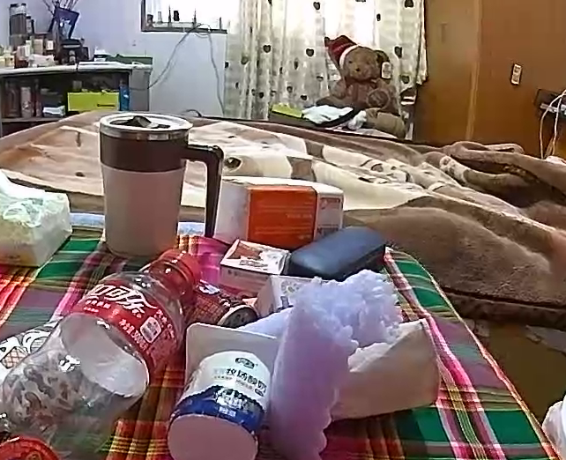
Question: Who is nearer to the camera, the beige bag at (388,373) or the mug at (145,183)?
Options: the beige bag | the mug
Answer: the beige bag

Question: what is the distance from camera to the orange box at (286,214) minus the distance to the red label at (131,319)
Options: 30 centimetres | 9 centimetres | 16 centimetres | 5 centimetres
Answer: 30 centimetres

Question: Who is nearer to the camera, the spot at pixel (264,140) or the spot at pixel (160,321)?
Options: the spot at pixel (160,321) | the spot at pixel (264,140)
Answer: the spot at pixel (160,321)

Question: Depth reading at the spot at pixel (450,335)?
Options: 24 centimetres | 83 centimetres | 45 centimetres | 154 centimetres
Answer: 45 centimetres

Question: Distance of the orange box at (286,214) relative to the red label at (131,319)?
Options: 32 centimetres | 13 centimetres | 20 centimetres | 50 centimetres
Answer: 32 centimetres

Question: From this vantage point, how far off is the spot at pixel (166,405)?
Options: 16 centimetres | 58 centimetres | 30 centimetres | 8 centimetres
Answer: 30 centimetres

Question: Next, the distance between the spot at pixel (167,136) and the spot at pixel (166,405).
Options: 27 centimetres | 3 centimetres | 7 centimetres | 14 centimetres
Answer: 27 centimetres

